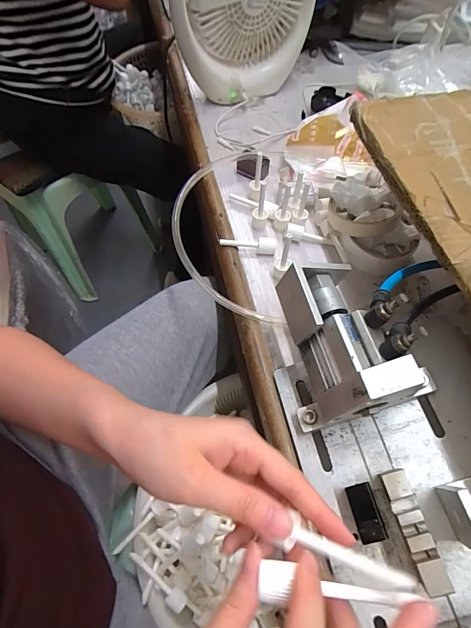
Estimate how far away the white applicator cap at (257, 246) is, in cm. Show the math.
Edge pixels: (218, 240), (276, 247)
True span ≈ 6.9 cm
Span in pixels = √((276 - 218)² + (247 - 240)²) = 58 px
Focal length ≈ 340 px
Distance from the camera = focal length · true span / span in pixels = 340 · 6.9 / 58 = 40.4 cm
